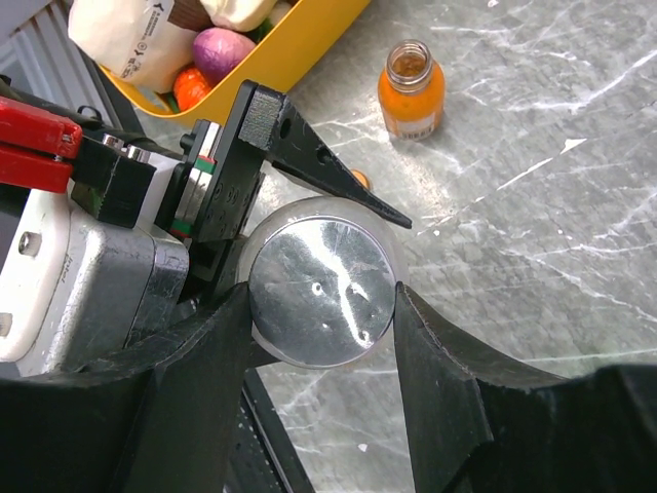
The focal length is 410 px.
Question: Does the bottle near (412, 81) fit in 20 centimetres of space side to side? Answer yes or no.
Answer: Yes.

